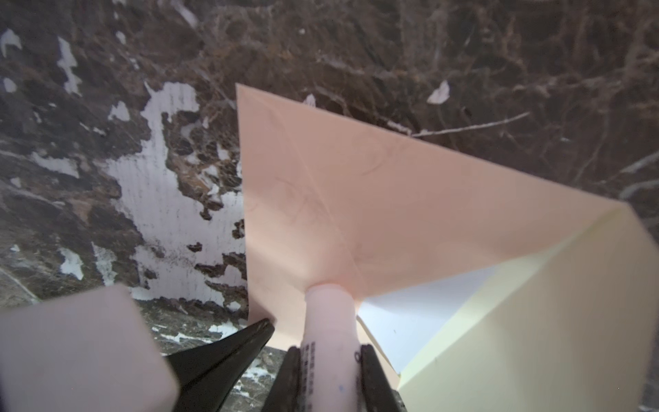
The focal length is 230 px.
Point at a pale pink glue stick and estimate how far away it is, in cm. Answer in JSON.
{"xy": [330, 389], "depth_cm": 7.3}
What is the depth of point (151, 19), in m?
0.09
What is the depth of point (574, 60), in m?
0.08
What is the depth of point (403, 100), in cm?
9.3
